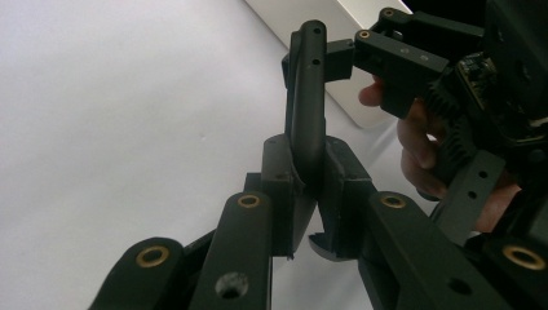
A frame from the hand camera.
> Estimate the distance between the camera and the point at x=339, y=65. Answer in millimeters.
About 159 mm
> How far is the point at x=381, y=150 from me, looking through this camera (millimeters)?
About 350 mm
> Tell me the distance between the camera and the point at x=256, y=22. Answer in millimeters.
About 346 mm
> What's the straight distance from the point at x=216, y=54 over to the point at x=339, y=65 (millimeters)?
About 188 mm
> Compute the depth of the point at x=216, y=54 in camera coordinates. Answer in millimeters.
About 307 mm
